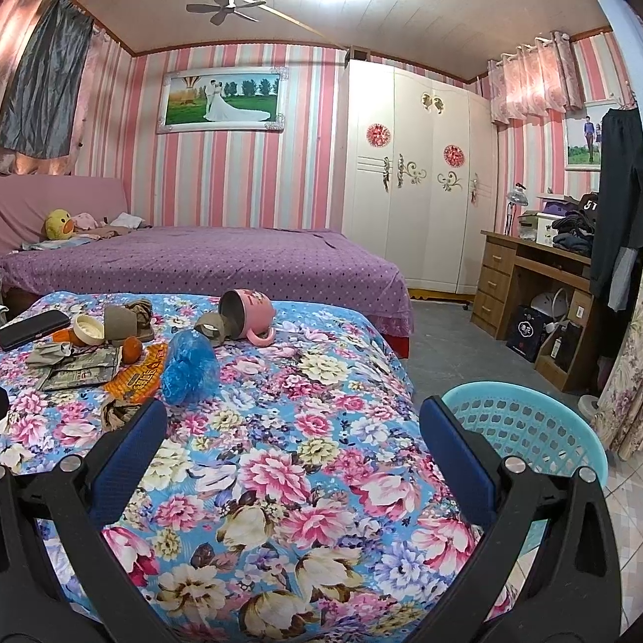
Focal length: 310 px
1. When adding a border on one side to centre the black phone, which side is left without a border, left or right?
Right
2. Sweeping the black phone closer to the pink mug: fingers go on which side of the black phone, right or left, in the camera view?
Left
